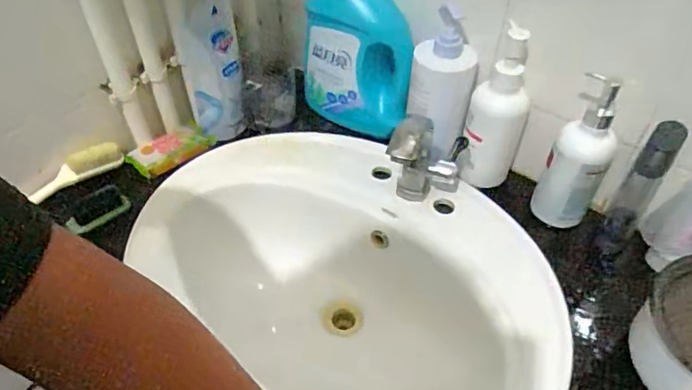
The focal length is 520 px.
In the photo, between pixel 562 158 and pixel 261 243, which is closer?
pixel 562 158

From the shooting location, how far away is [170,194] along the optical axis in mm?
735

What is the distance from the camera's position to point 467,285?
63.4cm

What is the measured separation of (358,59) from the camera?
2.443 ft

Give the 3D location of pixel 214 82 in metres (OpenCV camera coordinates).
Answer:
(-0.192, -0.164, 0.760)

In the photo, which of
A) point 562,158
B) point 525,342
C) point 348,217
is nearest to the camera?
point 525,342

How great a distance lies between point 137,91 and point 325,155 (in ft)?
0.924

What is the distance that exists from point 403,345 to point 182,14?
0.531m

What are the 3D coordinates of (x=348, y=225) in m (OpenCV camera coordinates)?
(0.002, 0.041, 0.720)

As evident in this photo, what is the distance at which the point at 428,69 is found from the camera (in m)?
0.674

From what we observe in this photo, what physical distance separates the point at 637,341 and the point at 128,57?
69.4cm

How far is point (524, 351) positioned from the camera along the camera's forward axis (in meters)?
0.568

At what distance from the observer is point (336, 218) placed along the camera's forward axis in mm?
724

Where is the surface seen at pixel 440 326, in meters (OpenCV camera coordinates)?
(0.116, 0.162, 0.646)

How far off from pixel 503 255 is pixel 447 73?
0.237 meters

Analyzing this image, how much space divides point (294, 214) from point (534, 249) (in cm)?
31.9

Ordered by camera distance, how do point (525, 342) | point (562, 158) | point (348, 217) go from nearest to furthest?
point (525, 342), point (562, 158), point (348, 217)

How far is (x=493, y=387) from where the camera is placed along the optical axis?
572mm

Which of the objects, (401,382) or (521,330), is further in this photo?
(401,382)

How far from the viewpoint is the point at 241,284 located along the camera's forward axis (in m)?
0.736

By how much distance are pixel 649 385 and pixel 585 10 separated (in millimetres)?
407

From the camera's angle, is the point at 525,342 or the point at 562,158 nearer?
the point at 525,342

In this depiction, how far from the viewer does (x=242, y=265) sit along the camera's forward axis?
0.743 meters
